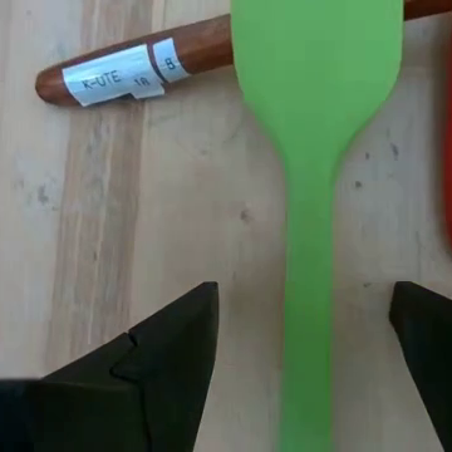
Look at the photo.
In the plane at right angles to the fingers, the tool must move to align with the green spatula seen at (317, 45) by 0.0 inches to the right and 2.4 inches up.
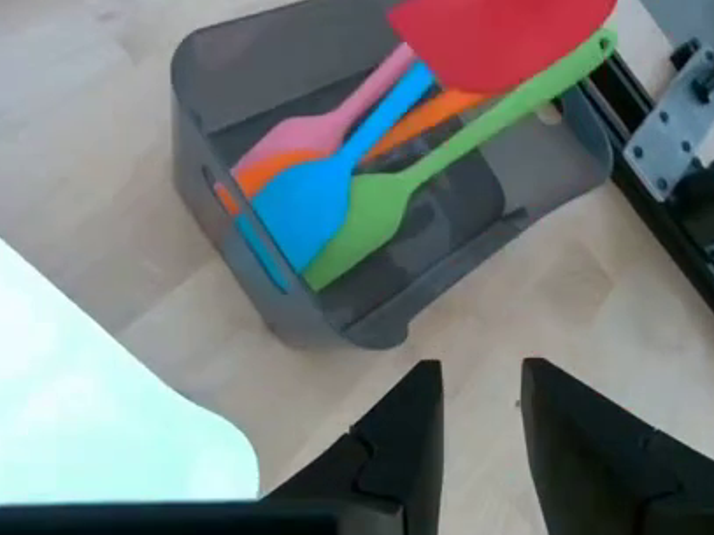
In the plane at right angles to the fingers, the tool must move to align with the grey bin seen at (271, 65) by 3.1 inches to the left and 2.3 inches up.
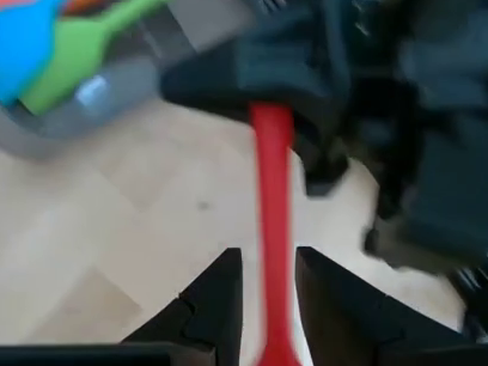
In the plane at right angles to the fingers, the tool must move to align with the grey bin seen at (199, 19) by 1.4 inches to the left and 3.2 inches up.
